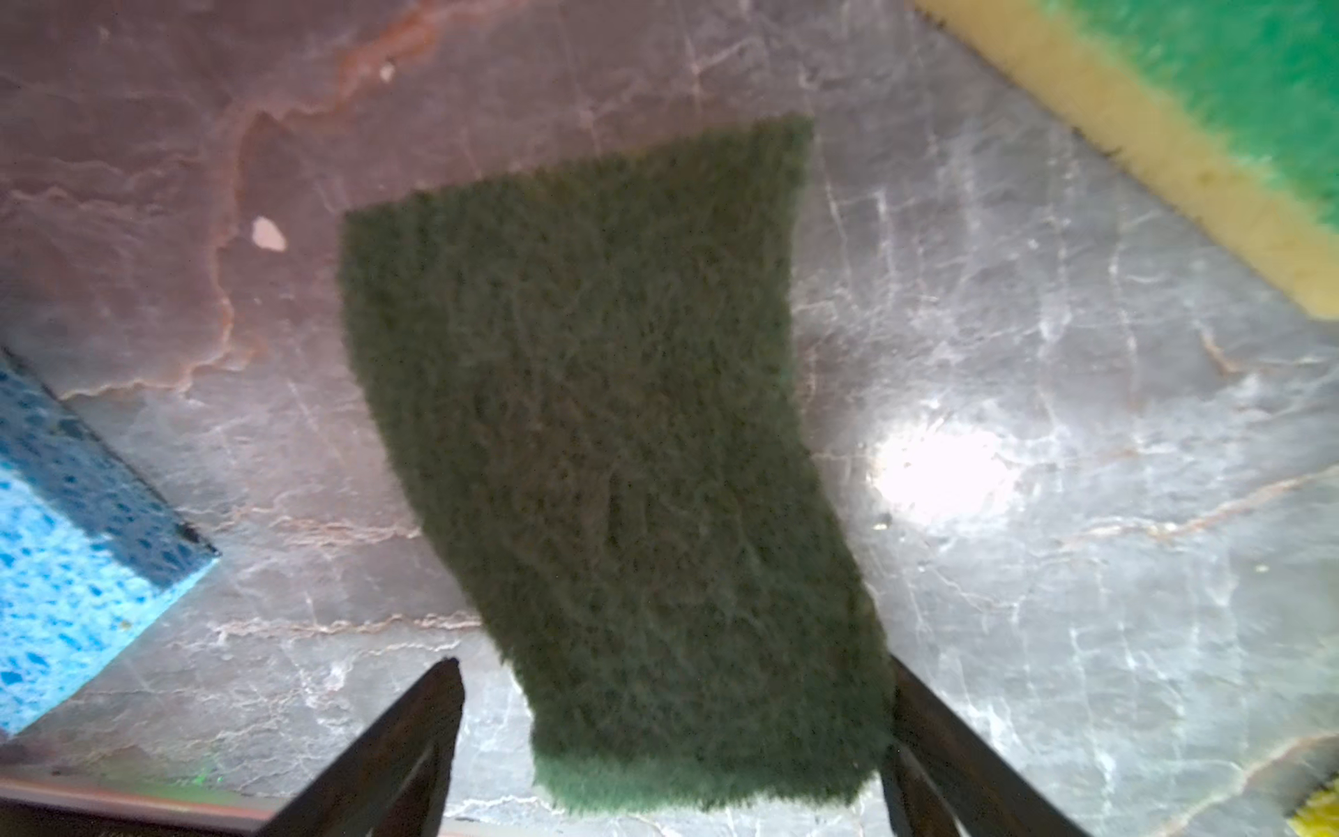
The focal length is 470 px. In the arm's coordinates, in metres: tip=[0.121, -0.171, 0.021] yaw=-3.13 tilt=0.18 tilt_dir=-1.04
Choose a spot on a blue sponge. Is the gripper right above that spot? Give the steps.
Blue sponge: pixel (104, 556)
Where the gripper would land: (670, 629)
Gap right in the picture ≈ -0.119 m
Gap up in the picture ≈ 0.020 m
Picture right, in the arm's axes = (cos(yaw), sin(yaw)) = (cos(-3.13), sin(-3.13)) = (-1.000, -0.012)
Picture up, in the arm's axes = (-sin(yaw), cos(yaw)) = (0.012, -1.000)
Move = gap right · picture right + gap up · picture up = -0.119 · (-1.000, -0.012) + 0.020 · (0.012, -1.000) = (0.119, -0.019) m
Target = tip + move = (0.121, -0.171) + (0.119, -0.019) = (0.240, -0.190) m
Distance to move = √(0.119² + (-0.019)²) = 0.121 m
Lined up (within 0.02 m)? 0.121 ≥ 0.02, so no
